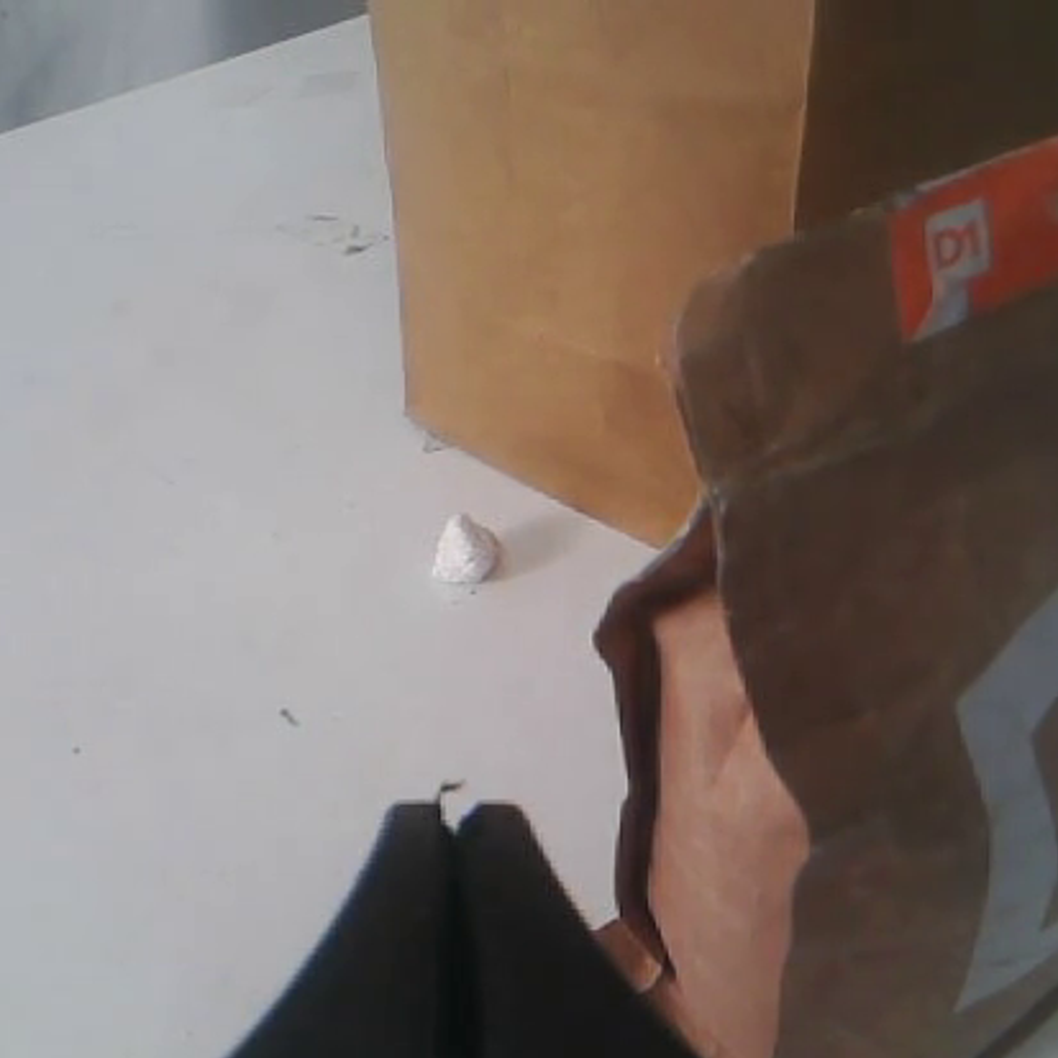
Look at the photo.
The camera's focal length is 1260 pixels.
**Suppose the bag located at (x=938, y=664) gets bumped leftward in the photo. Does that move it toward the centre?**
yes

**One statement says the bag located at (x=938, y=664) is right of the image centre; another says it is left. Which should be accepted, the second or the first?**
the first

